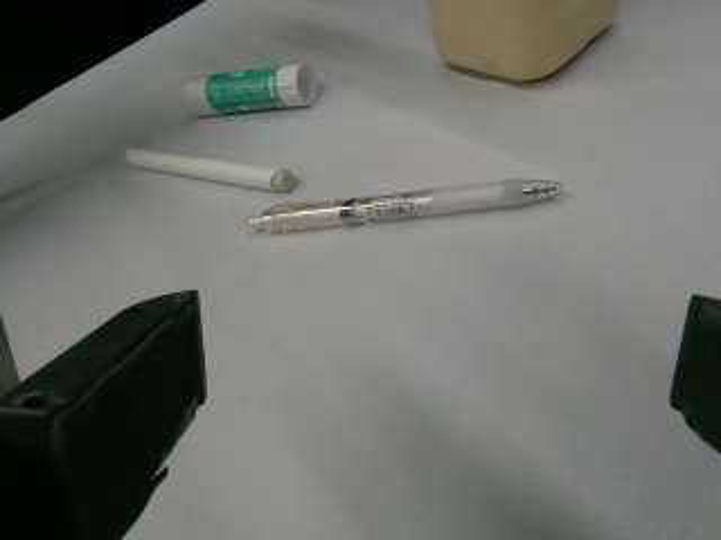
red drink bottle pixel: Not in the image
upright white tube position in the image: No upright white tube in view
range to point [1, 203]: 376 millimeters
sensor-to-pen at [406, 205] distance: 216 millimeters
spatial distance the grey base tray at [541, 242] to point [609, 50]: Not in frame
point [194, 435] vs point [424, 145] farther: Point [424, 145]
